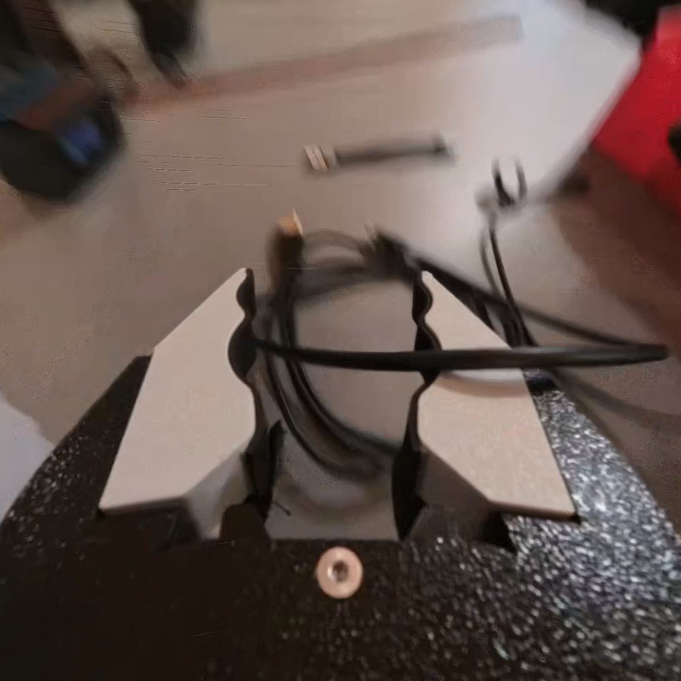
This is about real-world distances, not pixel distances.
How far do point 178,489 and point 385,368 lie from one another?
56 mm

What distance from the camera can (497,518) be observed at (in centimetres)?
6.5

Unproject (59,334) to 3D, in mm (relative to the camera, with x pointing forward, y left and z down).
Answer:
(200, 151, -4)

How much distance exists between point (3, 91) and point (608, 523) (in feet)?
1.053

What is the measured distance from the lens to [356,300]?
0.244 meters

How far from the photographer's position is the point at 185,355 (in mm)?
91

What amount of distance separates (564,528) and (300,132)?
1.089 ft

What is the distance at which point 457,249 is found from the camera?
0.280m

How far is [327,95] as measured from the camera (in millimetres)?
342

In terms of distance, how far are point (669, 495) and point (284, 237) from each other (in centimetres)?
27.3

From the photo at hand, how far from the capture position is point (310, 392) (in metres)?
0.206

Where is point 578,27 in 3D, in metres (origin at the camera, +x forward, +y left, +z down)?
(0.520, -0.346, -0.459)

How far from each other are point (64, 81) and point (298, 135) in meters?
0.163

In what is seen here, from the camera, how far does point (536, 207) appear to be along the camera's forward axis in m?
0.317

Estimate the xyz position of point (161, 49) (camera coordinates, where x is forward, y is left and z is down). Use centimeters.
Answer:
(32.4, 16.6, -26.9)

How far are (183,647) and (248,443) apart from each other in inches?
1.21

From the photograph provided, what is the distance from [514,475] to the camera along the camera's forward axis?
69 millimetres

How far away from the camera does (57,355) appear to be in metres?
0.196
